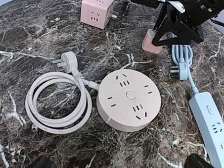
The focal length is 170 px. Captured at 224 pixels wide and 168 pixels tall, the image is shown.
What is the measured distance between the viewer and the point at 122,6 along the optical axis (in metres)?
0.447

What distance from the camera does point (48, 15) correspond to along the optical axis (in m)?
0.375

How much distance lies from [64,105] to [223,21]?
621mm

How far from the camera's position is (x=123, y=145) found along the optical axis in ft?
0.802

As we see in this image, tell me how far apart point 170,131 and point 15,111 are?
0.839 feet

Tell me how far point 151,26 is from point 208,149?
1.052 feet

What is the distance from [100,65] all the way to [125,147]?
0.515 feet

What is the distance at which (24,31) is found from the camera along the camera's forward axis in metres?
0.333

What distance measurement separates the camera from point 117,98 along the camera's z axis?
253 mm

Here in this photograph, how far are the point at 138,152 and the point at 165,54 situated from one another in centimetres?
22.5

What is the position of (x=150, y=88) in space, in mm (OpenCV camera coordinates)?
(63, 7, 273)

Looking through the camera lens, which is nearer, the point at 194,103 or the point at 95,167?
the point at 95,167

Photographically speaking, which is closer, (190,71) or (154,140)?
(154,140)

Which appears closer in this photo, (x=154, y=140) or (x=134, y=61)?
(x=154, y=140)

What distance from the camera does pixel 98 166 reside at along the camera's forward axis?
0.726 feet

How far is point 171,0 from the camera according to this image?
24.6 cm

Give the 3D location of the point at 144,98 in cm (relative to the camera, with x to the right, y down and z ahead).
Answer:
(5.1, 2.2, 26.2)

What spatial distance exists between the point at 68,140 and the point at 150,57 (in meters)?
0.233

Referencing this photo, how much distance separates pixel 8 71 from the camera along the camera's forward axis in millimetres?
274

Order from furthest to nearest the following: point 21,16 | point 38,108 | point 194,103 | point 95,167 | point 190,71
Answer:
point 21,16 → point 190,71 → point 194,103 → point 38,108 → point 95,167

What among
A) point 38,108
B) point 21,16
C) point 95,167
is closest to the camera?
point 95,167

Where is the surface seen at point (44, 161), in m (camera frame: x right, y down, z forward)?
(-0.039, 0.045, 0.086)

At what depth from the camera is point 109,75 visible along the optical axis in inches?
10.77
